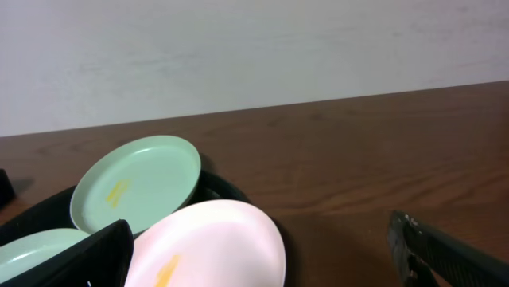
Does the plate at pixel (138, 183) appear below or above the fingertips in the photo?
Above
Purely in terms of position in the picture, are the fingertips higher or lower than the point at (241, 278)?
Higher
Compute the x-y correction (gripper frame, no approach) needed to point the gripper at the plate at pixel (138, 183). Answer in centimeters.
Left: 17 cm, then down: 15 cm
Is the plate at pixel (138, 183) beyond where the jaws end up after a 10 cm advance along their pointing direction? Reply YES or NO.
YES
